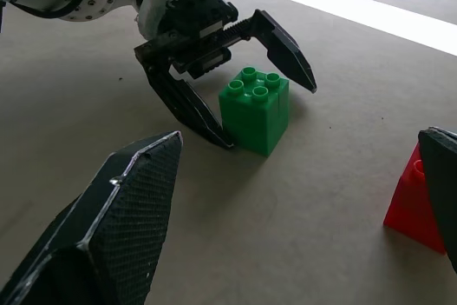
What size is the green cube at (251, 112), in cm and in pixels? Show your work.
True span ~ 4.9 cm
Endpoints: (240, 146), (266, 74)
Span in pixels = sqrt((266 - 240)**2 + (146 - 74)**2) = 77 px
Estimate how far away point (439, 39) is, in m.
0.312
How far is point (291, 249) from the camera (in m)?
0.162
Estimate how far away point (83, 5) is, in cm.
26.0
